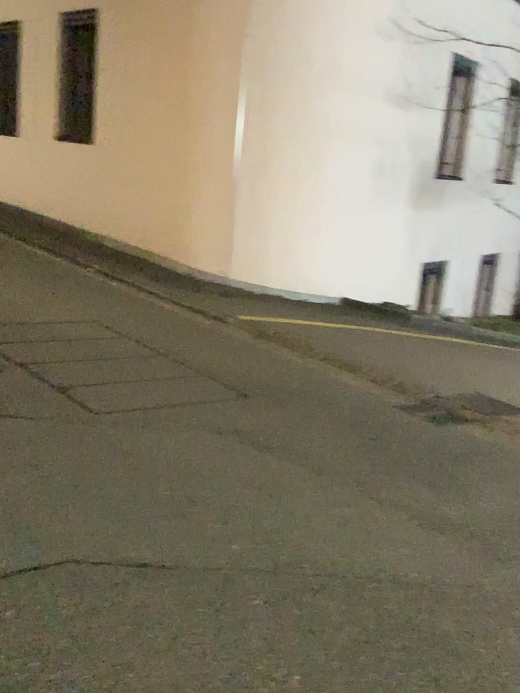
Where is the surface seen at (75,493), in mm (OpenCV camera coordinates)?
(-836, 669, 3789)

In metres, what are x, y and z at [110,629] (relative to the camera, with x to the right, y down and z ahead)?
(-0.50, 0.95, 2.78)

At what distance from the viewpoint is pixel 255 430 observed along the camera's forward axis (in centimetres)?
494

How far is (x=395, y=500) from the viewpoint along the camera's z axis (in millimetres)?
4178

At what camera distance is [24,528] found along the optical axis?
134 inches

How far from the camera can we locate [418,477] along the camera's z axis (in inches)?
179

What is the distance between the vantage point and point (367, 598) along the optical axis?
3.20 metres

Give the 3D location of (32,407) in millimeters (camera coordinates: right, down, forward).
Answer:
(-1301, 353, 4803)

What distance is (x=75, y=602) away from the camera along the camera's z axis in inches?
115

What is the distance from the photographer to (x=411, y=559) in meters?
3.57

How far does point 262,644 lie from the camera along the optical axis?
9.18ft

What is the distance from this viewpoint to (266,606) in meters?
3.05
